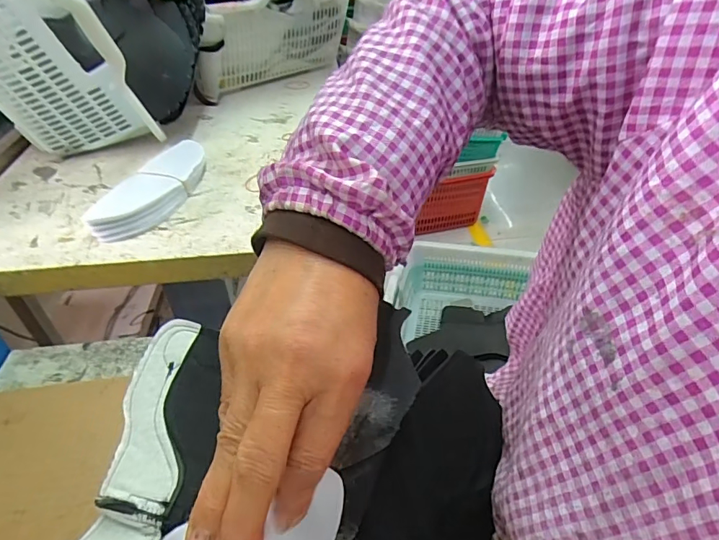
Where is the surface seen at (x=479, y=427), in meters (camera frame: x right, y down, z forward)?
(0.104, 0.136, 0.403)

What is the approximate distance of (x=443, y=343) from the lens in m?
1.136

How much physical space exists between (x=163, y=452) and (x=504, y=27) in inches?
13.90

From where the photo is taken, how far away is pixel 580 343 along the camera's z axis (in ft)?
0.763

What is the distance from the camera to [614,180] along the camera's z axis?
0.864 feet

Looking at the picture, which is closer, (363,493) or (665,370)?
(665,370)

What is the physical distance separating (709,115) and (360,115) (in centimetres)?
15.2

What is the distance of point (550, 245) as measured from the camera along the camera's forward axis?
1.374 feet

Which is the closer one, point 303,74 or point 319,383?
point 319,383

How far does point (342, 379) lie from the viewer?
19.4cm

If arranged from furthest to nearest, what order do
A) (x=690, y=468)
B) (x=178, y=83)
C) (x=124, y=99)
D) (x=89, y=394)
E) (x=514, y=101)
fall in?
1. (x=178, y=83)
2. (x=124, y=99)
3. (x=89, y=394)
4. (x=514, y=101)
5. (x=690, y=468)

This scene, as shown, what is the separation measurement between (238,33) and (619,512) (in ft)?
3.076

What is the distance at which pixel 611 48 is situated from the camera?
0.241 metres

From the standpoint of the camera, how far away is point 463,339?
3.721 ft

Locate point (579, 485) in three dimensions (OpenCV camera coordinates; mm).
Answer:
(107, 105, 226)

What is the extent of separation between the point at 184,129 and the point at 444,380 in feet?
2.167

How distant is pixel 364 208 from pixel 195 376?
0.213 metres

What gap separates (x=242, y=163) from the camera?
0.724 metres

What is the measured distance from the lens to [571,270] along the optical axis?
0.301 metres

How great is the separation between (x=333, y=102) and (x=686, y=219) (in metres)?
0.179

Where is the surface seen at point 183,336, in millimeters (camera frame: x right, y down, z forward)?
(-142, 54, 375)

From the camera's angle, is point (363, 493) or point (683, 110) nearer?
point (683, 110)

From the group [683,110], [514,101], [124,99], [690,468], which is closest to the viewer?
[690,468]
